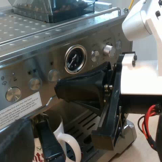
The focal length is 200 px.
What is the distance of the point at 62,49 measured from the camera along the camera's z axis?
28.3 cm

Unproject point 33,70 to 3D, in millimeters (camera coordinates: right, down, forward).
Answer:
(-59, -14, 259)

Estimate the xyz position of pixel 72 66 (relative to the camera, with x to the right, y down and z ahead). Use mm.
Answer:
(-13, -22, 307)

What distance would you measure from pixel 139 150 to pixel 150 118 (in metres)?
0.128

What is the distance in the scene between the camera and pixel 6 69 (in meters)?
0.233

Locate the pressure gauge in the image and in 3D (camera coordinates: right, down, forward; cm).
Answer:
[75, 59], at (-0.8, -3.2, 30.9)

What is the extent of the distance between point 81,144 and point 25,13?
0.954 ft

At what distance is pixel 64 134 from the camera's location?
0.370 metres

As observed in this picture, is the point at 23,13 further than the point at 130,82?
Yes

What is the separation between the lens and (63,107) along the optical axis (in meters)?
0.477

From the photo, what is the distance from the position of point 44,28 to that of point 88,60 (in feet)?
0.272

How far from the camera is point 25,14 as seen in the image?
384mm

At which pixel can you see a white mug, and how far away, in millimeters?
[67,141], 361 millimeters

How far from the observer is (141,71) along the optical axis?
8.19 inches

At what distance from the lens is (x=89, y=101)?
0.826 feet

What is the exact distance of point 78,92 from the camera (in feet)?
0.818

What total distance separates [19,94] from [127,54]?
0.454 ft

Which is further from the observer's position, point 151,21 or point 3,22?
point 3,22

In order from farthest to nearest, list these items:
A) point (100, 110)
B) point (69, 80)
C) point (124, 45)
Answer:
point (124, 45)
point (69, 80)
point (100, 110)

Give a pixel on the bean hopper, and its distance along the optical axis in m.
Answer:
(51, 8), 0.323 m
